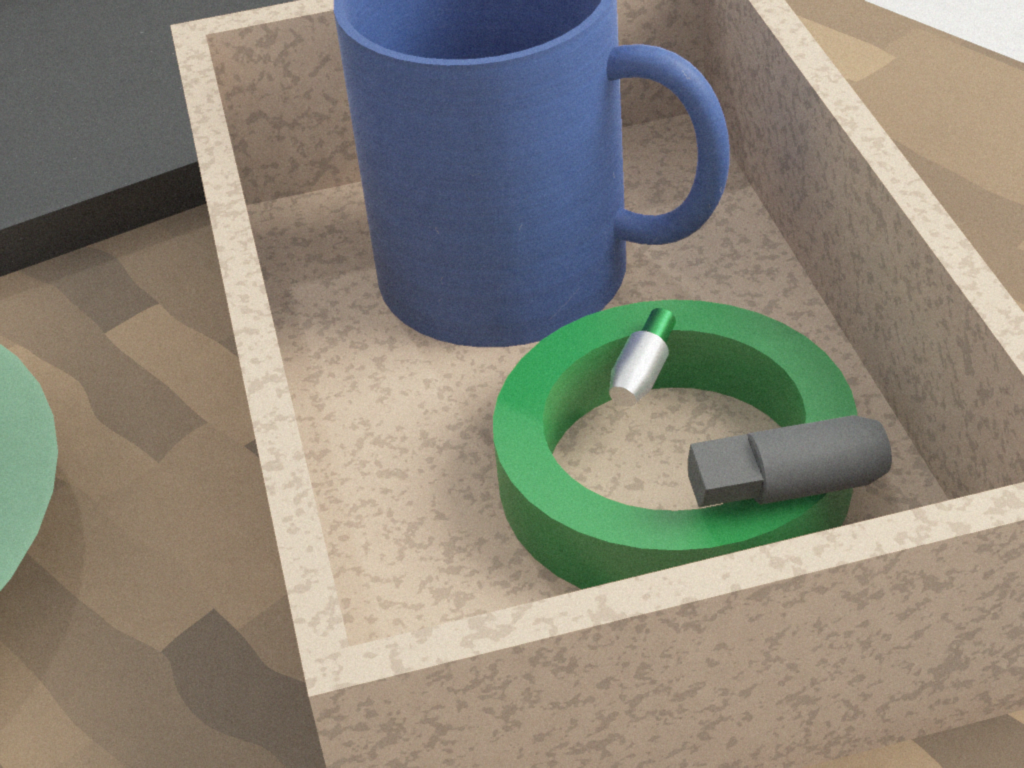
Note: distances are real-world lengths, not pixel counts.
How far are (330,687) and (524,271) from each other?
0.203m

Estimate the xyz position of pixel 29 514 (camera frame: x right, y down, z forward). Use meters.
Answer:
(-0.139, 0.038, 0.494)

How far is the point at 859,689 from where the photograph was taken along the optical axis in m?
0.420

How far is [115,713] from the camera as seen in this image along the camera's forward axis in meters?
0.466

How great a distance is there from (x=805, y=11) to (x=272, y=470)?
381mm

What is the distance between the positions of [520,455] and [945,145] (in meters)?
0.238

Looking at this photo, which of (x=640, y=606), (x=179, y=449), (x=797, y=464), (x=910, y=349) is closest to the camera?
(x=640, y=606)

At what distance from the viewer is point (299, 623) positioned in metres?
0.386

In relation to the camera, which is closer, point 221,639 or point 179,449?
point 221,639

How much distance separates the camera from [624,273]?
58.4cm

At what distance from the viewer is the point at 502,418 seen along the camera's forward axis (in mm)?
501

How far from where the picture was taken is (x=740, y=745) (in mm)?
423

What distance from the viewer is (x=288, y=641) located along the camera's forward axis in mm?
480

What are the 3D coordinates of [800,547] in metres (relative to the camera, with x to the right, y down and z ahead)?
(0.066, 0.037, 0.392)

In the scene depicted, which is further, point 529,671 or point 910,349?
point 910,349

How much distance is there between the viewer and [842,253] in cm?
53.9

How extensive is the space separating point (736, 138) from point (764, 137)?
3.3 cm

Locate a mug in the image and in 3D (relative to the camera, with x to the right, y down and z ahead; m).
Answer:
[507,159], at (-0.001, -0.067, 0.513)
